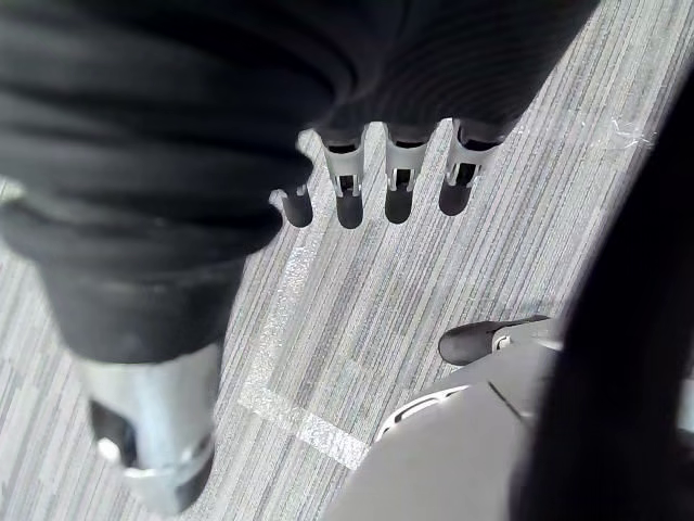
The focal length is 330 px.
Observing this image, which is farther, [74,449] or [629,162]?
[74,449]

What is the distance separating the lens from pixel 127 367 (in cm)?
6.0

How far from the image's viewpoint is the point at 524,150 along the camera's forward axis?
1.810 feet

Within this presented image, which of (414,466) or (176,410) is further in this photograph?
(414,466)

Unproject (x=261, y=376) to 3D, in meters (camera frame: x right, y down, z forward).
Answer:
(-0.159, 0.212, 0.672)

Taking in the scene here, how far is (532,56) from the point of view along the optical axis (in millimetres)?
67

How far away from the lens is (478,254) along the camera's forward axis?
1.845 feet

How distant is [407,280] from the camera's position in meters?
0.60

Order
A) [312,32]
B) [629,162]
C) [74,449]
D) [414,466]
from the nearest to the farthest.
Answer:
[312,32] < [414,466] < [629,162] < [74,449]

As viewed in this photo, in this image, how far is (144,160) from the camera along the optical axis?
0.05 m

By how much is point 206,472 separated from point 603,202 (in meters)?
0.64

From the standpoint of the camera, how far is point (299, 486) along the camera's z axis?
0.61 metres

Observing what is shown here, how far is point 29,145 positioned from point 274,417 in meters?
0.69

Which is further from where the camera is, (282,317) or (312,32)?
(282,317)

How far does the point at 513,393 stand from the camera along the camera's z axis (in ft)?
0.54

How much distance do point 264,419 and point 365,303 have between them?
31.4cm

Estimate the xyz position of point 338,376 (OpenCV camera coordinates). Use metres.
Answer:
(-0.001, 0.196, 0.621)

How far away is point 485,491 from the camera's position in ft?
0.40

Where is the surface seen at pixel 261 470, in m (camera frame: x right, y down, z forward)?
(-0.152, 0.388, 0.642)

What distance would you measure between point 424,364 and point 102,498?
799 mm

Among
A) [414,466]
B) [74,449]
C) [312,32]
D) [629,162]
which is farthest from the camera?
[74,449]

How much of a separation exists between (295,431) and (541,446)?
0.58m
